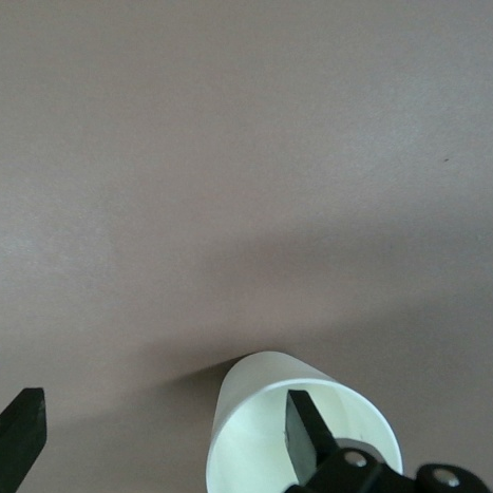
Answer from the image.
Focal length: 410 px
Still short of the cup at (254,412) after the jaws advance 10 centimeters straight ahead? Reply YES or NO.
NO
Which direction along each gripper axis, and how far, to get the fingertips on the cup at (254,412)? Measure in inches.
It's 1.9 inches right, 1.4 inches down and 2.9 inches forward.
